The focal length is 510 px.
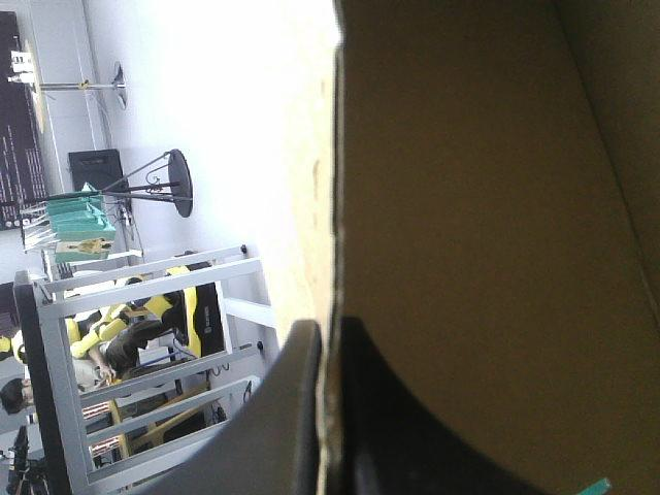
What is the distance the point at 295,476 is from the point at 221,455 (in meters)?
0.012

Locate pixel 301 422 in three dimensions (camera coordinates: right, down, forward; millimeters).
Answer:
(-4, 30, 76)

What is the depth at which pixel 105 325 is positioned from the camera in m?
3.486

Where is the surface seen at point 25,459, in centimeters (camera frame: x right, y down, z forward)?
(-125.8, 99.8, 215.5)

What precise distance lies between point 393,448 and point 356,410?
0.46 inches

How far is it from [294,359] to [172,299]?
13.148 feet

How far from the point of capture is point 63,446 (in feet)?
5.286

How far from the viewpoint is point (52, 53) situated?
5271 millimetres

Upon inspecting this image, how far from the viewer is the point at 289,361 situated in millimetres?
95

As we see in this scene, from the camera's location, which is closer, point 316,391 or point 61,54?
point 316,391

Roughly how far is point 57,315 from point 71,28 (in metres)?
4.734

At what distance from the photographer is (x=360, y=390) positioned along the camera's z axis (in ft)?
0.278

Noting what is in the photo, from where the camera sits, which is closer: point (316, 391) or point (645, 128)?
point (316, 391)

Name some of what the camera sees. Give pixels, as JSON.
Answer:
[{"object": "white rack", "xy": [135, 276]}, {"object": "small black round-topped stand", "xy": [170, 185]}]

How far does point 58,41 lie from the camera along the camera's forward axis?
17.428 feet

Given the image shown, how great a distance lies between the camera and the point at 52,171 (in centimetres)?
509.7

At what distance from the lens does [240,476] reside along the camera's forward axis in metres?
0.061

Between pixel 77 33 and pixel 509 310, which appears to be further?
pixel 77 33
